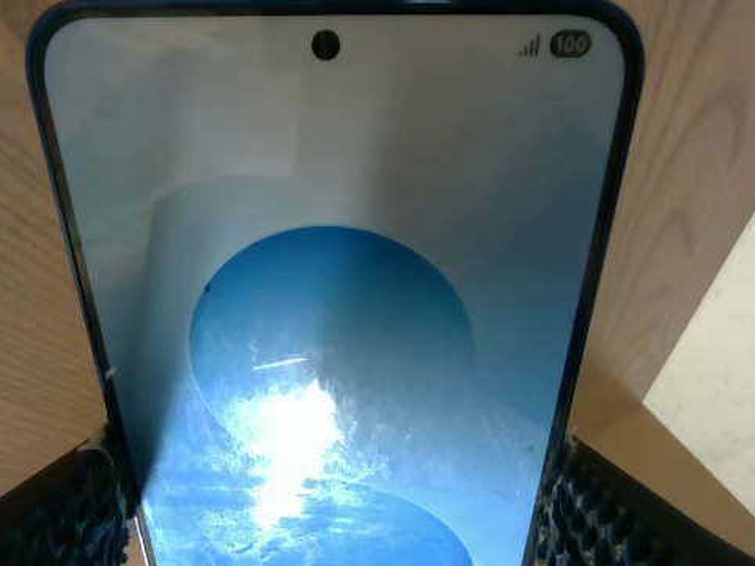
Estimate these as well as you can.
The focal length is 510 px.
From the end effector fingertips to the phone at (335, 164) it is 0.06 metres.
